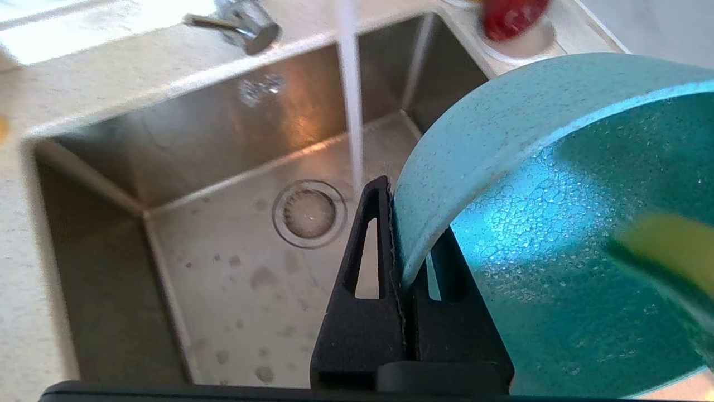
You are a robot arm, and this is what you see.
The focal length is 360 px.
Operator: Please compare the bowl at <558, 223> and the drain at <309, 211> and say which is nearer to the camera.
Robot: bowl
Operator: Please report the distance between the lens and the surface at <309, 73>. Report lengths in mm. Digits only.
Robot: 478
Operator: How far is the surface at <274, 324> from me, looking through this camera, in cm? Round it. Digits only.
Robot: 51
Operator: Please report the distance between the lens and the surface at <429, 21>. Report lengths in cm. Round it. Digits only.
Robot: 49
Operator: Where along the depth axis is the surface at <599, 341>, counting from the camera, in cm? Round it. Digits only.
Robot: 16
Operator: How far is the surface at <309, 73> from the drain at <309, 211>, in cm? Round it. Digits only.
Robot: 21
